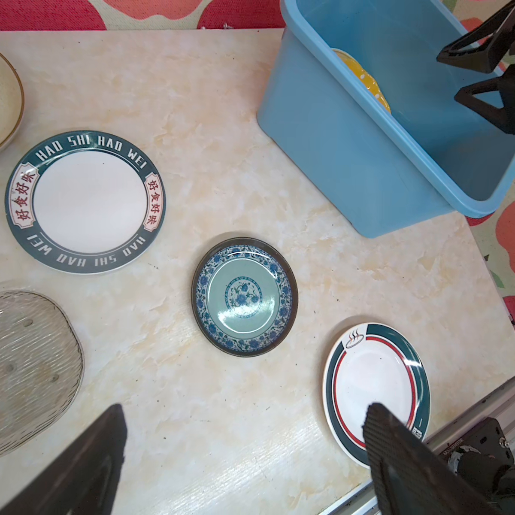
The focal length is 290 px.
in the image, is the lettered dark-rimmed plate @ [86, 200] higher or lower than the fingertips Higher
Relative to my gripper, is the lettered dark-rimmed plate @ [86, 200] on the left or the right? Left
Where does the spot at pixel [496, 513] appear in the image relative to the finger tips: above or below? Below
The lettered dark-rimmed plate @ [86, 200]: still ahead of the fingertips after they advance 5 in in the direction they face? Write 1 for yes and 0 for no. 1
